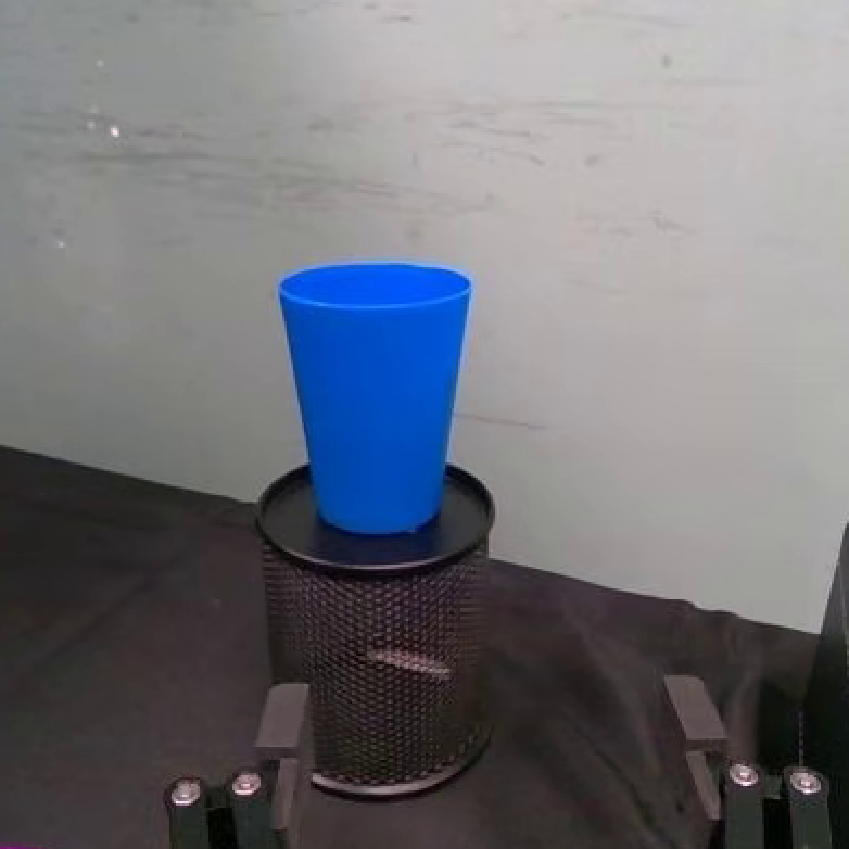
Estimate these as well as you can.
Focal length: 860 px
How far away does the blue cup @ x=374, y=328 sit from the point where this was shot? around 24.8 cm
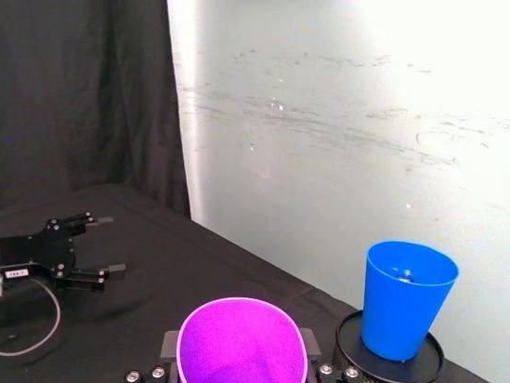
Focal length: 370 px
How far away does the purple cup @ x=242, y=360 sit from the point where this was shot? around 17.3 cm
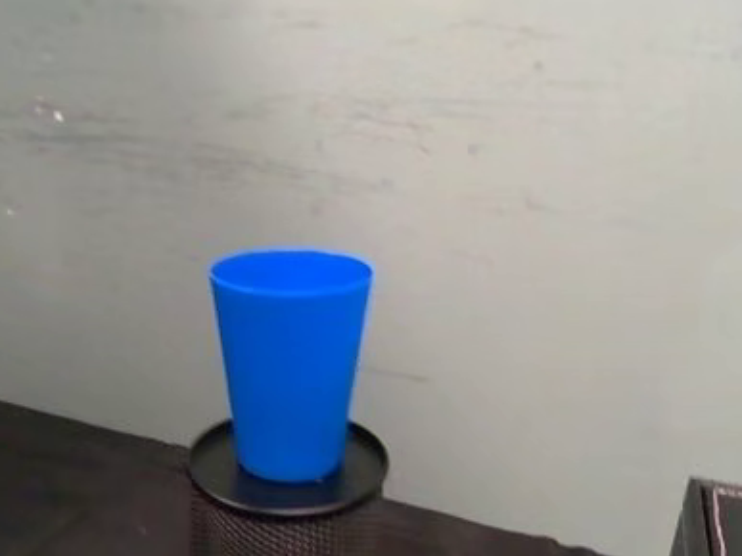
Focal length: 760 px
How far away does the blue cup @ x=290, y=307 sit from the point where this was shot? around 26.0 cm
